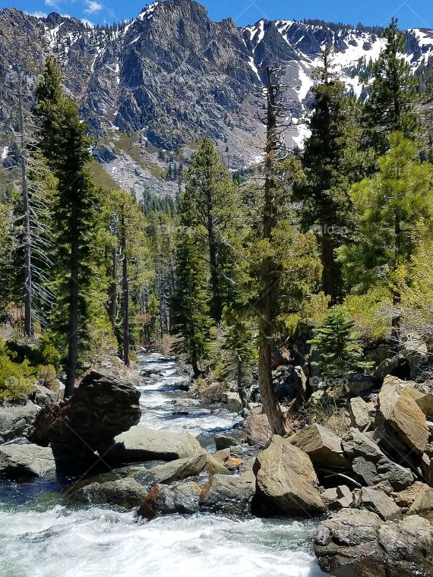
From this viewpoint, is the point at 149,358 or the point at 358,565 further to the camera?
the point at 149,358

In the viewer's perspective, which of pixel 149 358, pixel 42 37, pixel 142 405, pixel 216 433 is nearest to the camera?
pixel 216 433

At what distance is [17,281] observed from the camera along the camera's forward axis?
2749 centimetres

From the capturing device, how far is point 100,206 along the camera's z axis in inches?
1138

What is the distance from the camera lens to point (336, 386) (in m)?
17.5

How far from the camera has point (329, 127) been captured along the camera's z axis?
26539 mm

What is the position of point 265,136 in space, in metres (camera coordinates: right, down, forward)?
(1.55, -4.98, 17.12)

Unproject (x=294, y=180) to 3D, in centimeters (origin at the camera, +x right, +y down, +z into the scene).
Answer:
(253, -356, 1725)

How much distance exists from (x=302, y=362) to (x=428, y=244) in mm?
7004

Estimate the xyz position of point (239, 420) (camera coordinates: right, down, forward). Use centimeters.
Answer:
(102, 601, 2197)

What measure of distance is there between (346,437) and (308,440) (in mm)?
1023

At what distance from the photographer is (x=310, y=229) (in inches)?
1026

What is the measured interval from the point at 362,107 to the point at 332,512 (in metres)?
21.9

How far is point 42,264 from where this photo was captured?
29.0 meters

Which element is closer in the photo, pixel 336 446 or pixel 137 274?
pixel 336 446

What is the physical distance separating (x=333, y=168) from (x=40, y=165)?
1532cm

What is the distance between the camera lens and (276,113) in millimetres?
16879

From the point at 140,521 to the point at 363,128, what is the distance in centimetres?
2316

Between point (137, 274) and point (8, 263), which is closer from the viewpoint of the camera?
point (8, 263)

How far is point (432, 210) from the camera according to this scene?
19.7m

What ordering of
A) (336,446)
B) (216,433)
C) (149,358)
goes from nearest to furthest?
(336,446) → (216,433) → (149,358)

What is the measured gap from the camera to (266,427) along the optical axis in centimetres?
1698

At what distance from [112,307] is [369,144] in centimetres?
2449
